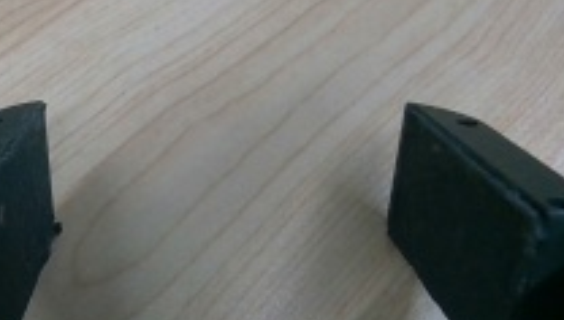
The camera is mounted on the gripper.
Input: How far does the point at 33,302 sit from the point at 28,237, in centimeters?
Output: about 2.1 cm
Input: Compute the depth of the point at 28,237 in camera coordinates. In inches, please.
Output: about 3.1 in
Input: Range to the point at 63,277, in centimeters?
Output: about 9.7 cm
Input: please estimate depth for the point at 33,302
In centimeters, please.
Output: about 9.4 cm
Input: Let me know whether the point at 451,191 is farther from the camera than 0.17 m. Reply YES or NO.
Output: NO
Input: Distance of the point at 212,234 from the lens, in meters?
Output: about 0.105 m
